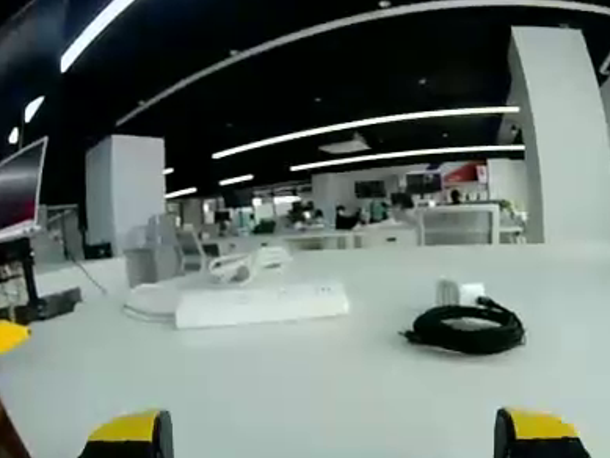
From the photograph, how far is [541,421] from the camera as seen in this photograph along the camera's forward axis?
0.07 m

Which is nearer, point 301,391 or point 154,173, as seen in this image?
point 301,391

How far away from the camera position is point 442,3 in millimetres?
2180

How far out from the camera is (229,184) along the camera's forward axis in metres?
5.78

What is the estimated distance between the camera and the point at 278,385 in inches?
8.59

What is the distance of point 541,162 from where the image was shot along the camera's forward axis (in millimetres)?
2408

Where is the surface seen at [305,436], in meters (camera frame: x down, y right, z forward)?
(0.108, -0.002, 0.149)

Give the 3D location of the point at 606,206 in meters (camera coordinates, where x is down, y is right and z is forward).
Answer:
(-0.326, 2.727, 2.103)

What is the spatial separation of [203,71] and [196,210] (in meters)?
2.63

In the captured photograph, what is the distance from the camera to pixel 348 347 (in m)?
0.29

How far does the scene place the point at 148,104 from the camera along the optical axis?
3894 millimetres

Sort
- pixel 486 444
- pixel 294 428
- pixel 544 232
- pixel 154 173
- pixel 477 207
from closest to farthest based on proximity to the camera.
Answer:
1. pixel 486 444
2. pixel 294 428
3. pixel 477 207
4. pixel 544 232
5. pixel 154 173

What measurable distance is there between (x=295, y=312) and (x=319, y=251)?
833mm

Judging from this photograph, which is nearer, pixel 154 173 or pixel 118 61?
pixel 118 61

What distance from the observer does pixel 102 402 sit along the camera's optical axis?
181mm

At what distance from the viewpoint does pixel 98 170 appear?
437.0 cm

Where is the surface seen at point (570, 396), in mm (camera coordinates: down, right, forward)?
(99, 164, 136)

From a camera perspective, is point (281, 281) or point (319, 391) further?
point (281, 281)

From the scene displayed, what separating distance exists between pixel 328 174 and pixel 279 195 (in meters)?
0.91

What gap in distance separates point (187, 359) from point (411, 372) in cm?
19.9

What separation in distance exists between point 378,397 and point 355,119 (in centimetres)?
512.1

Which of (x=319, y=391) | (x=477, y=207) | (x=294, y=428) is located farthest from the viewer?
(x=477, y=207)

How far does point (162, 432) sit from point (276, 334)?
26.8 centimetres
